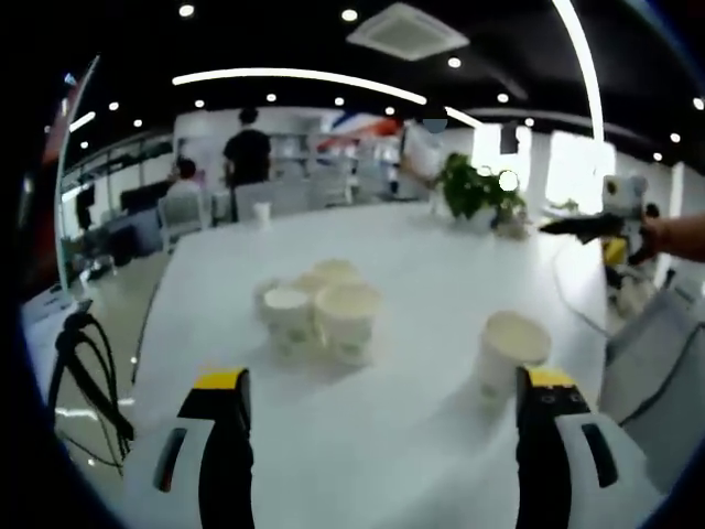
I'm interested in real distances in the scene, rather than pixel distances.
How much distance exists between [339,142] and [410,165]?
4127mm

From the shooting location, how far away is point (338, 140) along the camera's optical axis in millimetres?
4830

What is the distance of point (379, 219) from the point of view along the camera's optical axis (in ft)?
3.183

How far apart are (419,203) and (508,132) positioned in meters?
1.383

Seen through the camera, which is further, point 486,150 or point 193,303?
point 486,150

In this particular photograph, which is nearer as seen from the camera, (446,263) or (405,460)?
(405,460)

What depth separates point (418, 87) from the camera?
11.927 feet

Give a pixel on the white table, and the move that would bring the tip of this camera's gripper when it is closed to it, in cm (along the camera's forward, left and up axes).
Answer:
(419, 441), offset (5.0, -4.3, -10.7)

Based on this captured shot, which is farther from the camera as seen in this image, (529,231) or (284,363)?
(529,231)

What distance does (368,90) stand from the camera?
4.488m

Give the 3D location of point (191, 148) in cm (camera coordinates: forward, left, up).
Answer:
(198.0, 235.7, 157.1)

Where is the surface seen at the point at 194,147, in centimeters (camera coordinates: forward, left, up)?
(203.1, 234.8, 160.8)

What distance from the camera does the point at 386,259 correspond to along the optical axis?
0.566 metres

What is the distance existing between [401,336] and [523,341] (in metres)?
0.172

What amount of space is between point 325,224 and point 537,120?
18.780 ft

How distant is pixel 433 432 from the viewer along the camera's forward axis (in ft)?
0.596

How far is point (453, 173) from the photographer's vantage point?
31.22 inches

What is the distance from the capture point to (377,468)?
0.484ft
